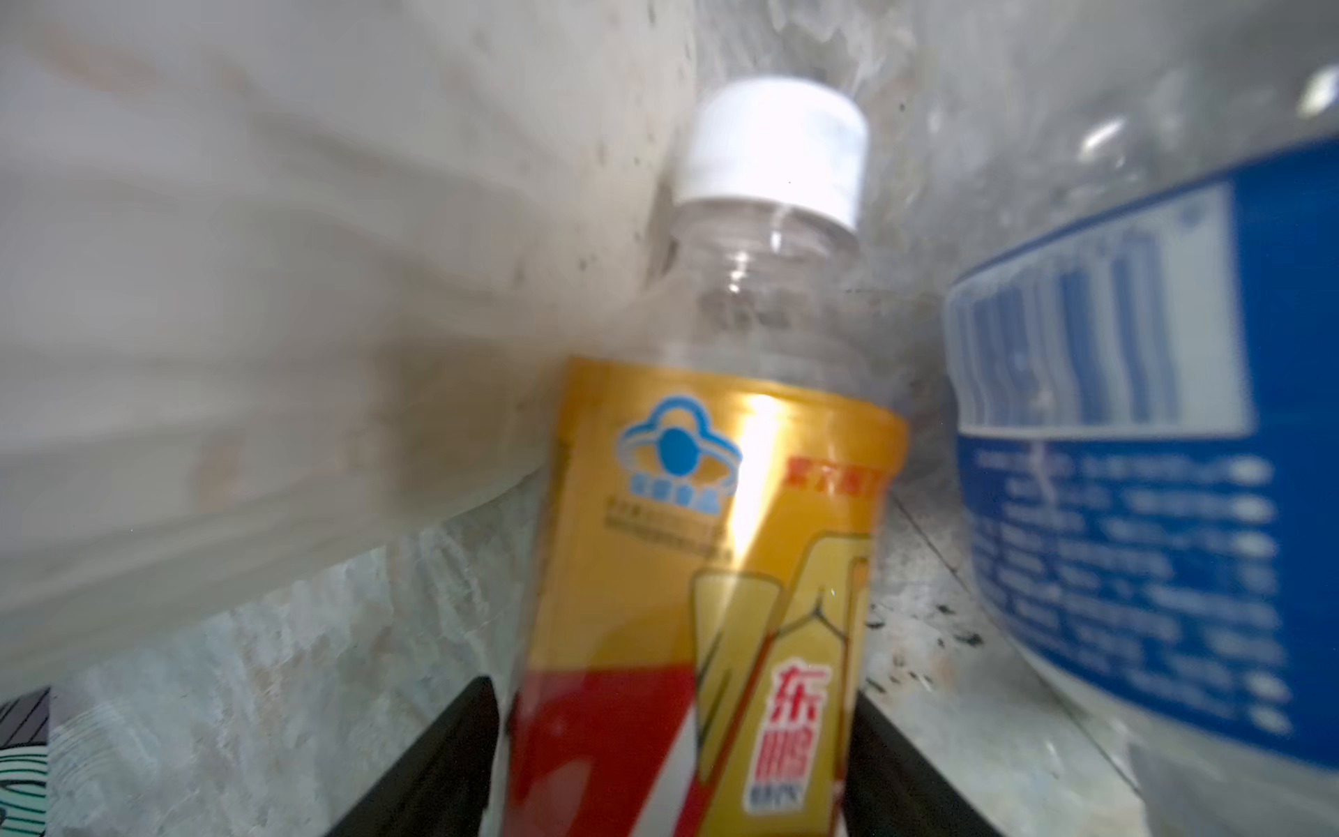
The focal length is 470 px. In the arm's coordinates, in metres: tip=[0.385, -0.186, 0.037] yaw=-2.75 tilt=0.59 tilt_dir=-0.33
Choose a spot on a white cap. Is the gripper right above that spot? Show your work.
White cap: at (778, 141)
Where the gripper would land: (656, 703)
Gap right in the picture ~ 0.023 m
Gap up in the picture ~ 0.091 m
Picture right, in the arm's axes = (cos(yaw), sin(yaw)) = (cos(-2.75), sin(-2.75)) = (-0.924, -0.382)
Picture up, in the arm's axes = (-sin(yaw), cos(yaw)) = (0.382, -0.924)
Move = gap right * picture right + gap up * picture up = 0.023 * (-0.924, -0.382) + 0.091 * (0.382, -0.924) = (0.014, -0.093) m
Goal = tip + move = (0.385, -0.186) + (0.014, -0.093) = (0.399, -0.279) m
Distance to move = sqrt(0.014**2 + (-0.093)**2) = 0.094 m
Lined up (within 0.02 m)? 0.094 >= 0.02, so no
